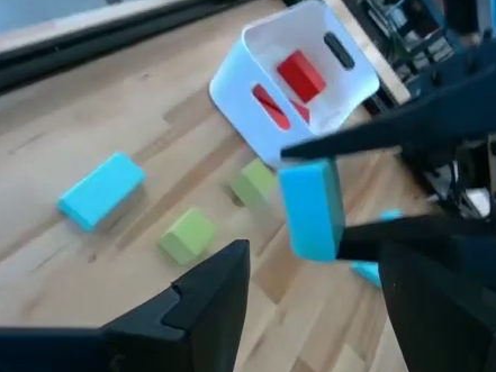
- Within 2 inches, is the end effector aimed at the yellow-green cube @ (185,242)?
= nope
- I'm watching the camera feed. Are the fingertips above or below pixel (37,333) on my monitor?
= above
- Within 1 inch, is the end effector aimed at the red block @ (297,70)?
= nope
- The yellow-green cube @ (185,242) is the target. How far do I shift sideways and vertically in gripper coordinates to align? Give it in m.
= left by 0.088 / down by 0.070
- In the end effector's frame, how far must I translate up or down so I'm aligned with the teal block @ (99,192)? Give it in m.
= down by 0.031
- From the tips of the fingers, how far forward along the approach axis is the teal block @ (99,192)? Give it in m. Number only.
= 0.146
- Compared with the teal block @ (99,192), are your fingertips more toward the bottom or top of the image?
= bottom
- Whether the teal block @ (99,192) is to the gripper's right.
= nope
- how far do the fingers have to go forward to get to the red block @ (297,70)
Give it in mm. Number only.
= 384
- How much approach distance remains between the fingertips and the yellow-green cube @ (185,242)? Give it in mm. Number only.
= 147
